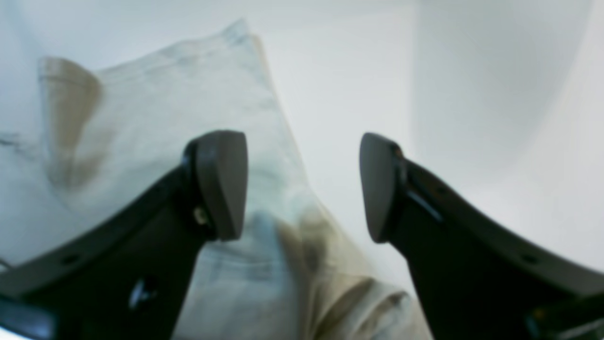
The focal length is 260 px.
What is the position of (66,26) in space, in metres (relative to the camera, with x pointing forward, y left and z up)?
(0.205, 0.190, 0.116)

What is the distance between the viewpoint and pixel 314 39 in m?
0.199

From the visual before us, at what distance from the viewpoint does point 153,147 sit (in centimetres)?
17.9

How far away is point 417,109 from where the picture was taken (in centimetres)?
18.3

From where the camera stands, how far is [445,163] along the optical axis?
0.566 feet

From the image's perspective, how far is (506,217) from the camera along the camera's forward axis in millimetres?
163

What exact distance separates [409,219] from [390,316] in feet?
0.337

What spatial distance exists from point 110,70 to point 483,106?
0.276 metres

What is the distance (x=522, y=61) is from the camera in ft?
0.624

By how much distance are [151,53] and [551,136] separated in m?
0.296

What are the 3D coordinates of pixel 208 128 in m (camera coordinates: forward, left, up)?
(0.181, 0.066, 0.029)

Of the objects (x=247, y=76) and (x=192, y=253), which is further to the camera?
(x=247, y=76)

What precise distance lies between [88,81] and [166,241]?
0.189 m

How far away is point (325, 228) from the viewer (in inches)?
6.45

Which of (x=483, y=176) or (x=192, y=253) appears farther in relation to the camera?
(x=483, y=176)

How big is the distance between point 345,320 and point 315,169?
9.3 centimetres

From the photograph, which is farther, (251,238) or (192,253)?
(251,238)

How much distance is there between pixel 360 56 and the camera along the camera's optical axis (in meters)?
0.194

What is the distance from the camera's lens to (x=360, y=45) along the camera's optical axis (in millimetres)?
197

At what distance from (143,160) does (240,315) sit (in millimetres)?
120

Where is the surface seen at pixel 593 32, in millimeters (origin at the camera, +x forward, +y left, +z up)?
(195, -226, 107)
